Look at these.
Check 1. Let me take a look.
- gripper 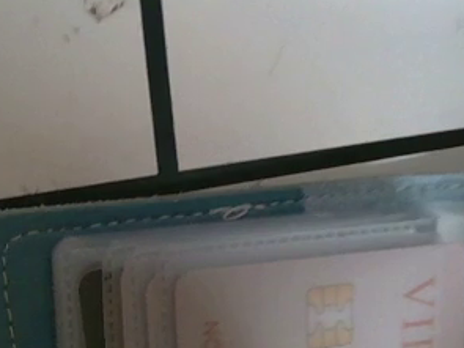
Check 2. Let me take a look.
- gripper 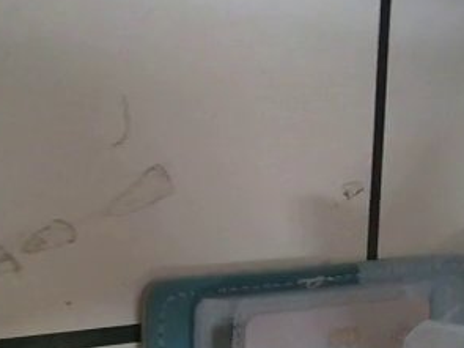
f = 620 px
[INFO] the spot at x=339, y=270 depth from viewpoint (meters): 0.155
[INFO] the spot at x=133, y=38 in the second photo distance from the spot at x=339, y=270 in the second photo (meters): 0.075
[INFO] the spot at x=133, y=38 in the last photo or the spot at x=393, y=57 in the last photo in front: spot at x=133, y=38 in the last photo
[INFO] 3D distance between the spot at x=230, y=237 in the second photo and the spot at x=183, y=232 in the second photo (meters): 0.012
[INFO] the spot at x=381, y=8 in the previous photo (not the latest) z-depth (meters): 0.126
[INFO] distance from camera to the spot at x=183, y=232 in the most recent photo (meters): 0.133
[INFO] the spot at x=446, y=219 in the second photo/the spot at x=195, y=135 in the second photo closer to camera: spot at x=195, y=135 in the second photo
